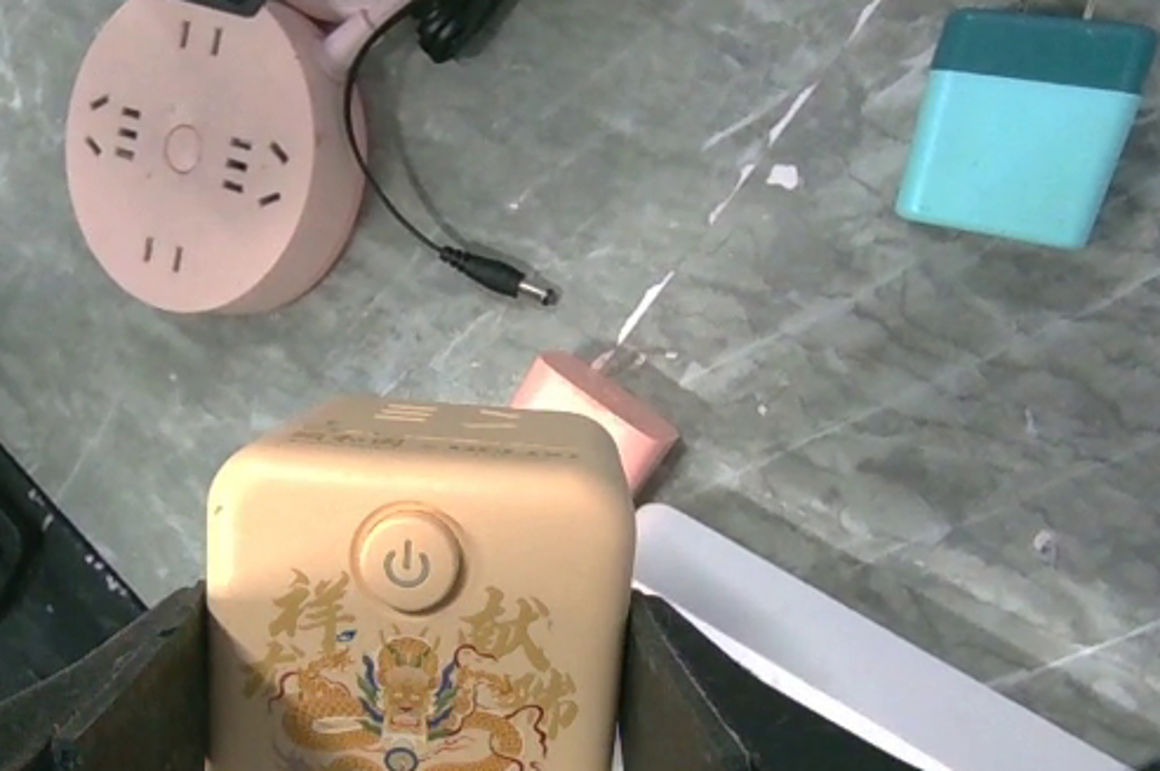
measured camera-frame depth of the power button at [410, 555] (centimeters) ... 12.9
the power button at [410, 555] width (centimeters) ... 1.3
